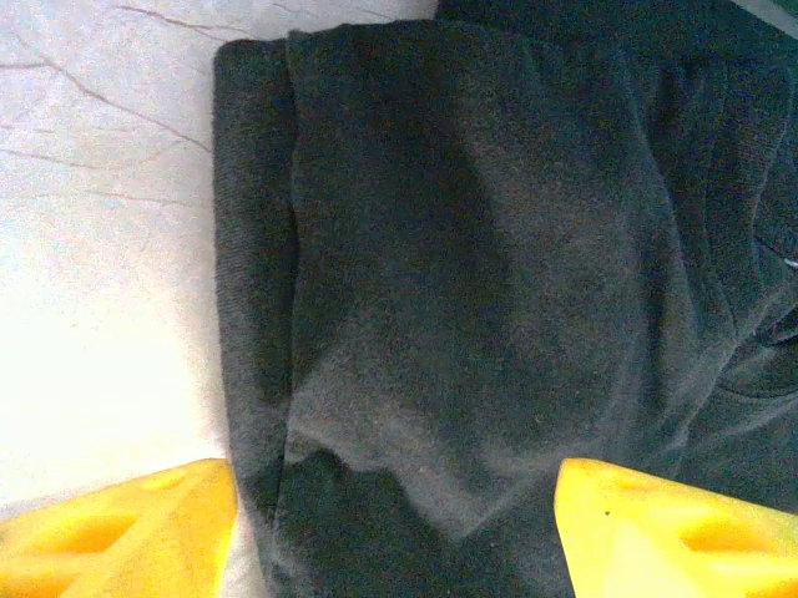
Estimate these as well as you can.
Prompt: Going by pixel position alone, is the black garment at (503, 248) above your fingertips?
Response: Yes

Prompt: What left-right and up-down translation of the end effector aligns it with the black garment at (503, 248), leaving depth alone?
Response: Right 2.4 centimeters, up 3.5 centimeters

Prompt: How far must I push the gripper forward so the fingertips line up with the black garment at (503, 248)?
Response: 3.4 centimeters

